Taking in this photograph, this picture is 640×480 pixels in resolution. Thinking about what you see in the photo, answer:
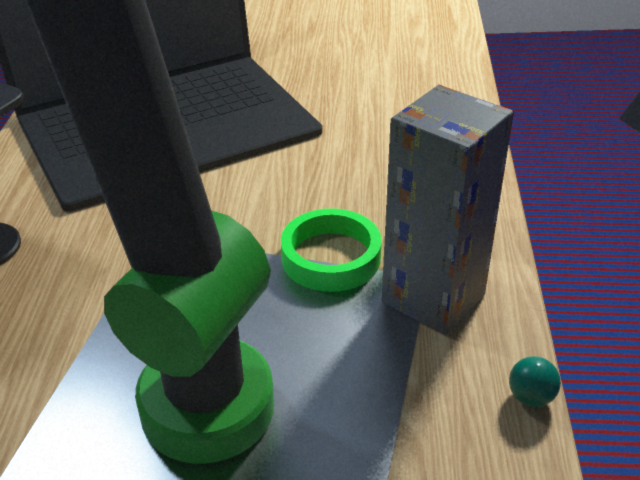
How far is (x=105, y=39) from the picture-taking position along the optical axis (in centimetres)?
44.0

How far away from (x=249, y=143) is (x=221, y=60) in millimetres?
202

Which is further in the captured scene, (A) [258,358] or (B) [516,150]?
(B) [516,150]

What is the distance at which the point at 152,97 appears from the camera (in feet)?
1.538

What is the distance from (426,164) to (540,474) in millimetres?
246

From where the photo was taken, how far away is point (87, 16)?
43.1 centimetres

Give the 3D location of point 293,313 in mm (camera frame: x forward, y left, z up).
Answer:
(738, 24, -66)

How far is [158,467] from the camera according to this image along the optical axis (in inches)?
24.15

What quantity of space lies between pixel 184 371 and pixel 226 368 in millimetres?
47

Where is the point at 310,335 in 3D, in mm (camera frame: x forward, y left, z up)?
(717, 8, -84)

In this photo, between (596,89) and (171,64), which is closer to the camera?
(171,64)

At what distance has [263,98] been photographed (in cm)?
101.4

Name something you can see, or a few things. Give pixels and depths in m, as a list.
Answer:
- ball [534,381]: 0.629 m

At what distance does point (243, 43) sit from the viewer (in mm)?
1089

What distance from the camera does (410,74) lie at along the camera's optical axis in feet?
3.557

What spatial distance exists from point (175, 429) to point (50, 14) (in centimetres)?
30.8

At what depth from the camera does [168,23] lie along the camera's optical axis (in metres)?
1.026
